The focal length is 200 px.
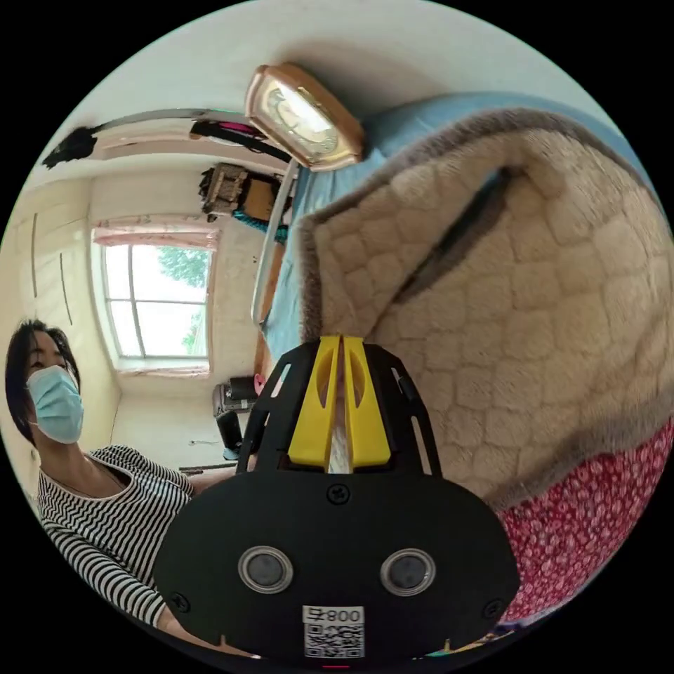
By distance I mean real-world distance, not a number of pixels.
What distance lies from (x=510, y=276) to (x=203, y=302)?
3881 millimetres

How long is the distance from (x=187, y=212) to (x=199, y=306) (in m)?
1.644

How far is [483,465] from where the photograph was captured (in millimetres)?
158

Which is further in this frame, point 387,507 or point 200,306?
point 200,306

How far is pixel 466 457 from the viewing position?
178mm

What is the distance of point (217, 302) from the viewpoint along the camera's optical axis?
3039mm

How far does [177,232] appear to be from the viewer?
2003mm

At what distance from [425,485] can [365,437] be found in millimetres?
27

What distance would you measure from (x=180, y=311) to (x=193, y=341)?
0.700 m

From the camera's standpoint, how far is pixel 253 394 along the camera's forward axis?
3970 millimetres

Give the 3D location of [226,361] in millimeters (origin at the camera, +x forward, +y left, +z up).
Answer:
(3764, 2409, -389)

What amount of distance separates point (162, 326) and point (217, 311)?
124.3cm

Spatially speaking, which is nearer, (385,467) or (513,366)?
(385,467)

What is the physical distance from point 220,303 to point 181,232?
1.382 metres

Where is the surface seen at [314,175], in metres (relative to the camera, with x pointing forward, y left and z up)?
(0.585, 0.096, 0.627)

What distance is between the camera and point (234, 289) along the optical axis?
9.957ft

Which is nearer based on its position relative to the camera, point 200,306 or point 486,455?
point 486,455

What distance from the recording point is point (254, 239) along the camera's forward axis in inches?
103.66

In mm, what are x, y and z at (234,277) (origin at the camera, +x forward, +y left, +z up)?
(2909, 1753, 1077)

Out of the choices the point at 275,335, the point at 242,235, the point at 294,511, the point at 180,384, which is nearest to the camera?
the point at 294,511

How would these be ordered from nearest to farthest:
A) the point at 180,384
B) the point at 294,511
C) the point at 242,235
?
the point at 294,511 → the point at 242,235 → the point at 180,384

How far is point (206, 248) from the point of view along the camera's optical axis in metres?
2.358

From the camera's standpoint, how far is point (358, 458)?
0.197 ft
